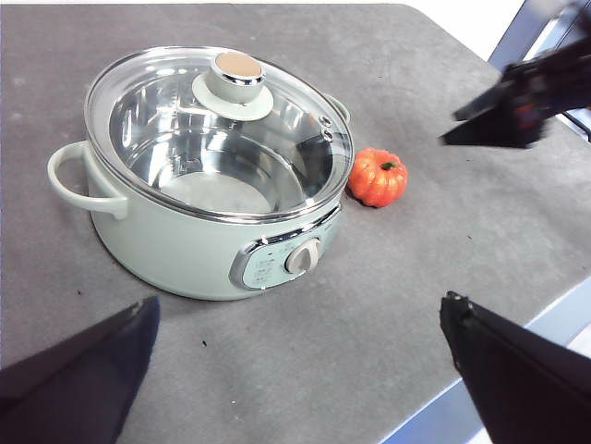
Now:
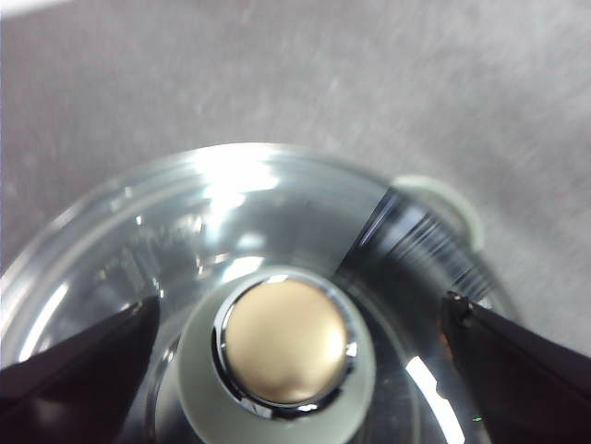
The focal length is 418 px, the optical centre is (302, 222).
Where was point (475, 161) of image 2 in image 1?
[383, 140]
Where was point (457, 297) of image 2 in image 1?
on the gripper
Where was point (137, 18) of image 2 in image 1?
[179, 22]
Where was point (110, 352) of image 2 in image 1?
on the gripper
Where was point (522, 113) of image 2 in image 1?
[422, 125]
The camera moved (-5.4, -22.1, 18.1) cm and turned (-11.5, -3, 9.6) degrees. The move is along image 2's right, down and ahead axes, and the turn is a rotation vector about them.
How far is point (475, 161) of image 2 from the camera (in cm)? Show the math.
In image 1: (383, 140)
Lens distortion: small
With the camera's turn undone = (383, 140) rotated by (11.5, 3, -9.6) degrees = (389, 31)
Disparity in y = 31 − 161 = -130 px
Pixels from centre = 31 − 222 = -191 px
Depth = (focal length × move down − pixels from centre × move ahead) ÷ disparity = (418 × (-22.1) − (-191) × 18.1) ÷ (-130) = (-9237.8 − (-3457.1)) ÷ (-130) = -5780.7 ÷ (-130) = 44.5 cm
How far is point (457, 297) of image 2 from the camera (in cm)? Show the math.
In image 1: it moves with the camera, so can't triangulate
Depth by eye ≈ 12.5 cm
